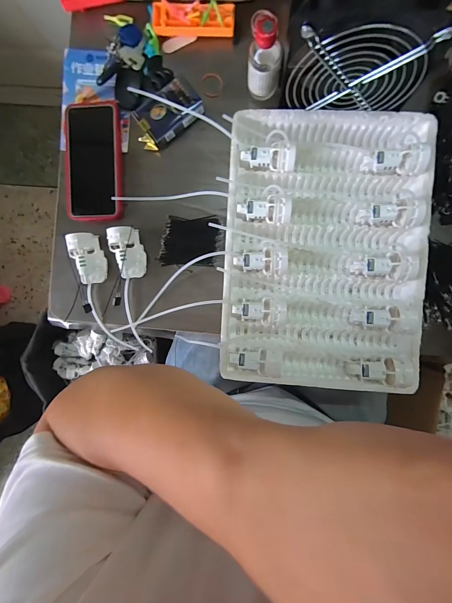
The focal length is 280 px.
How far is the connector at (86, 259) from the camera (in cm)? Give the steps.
Endpoints: (78, 232), (98, 283)
Real size ~ 7.5 cm
Size in the image = sqrt((98 - 78)**2 + (283 - 232)**2) = 55 px
Depth = focal length * real size / size in the image = 280 * 7.5 / 55 = 38.2 cm
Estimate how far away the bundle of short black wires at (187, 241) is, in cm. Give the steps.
Endpoints: (161, 241), (224, 241)
Real size ~ 8.8 cm
Size in the image = 224 - 161 = 63 px
Depth = focal length * real size / size in the image = 280 * 8.8 / 63 = 39.1 cm
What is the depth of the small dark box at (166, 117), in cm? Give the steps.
Endpoints: (141, 142), (198, 94)
Real size ~ 10.2 cm
Size in the image = sqrt((198 - 141)**2 + (142 - 94)**2) = 75 px
Depth = focal length * real size / size in the image = 280 * 10.2 / 75 = 38.1 cm
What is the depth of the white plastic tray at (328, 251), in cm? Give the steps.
Endpoints: (326, 110), (326, 388)
Real size ~ 35.9 cm
Size in the image = 388 - 110 = 278 px
Depth = focal length * real size / size in the image = 280 * 35.9 / 278 = 36.2 cm
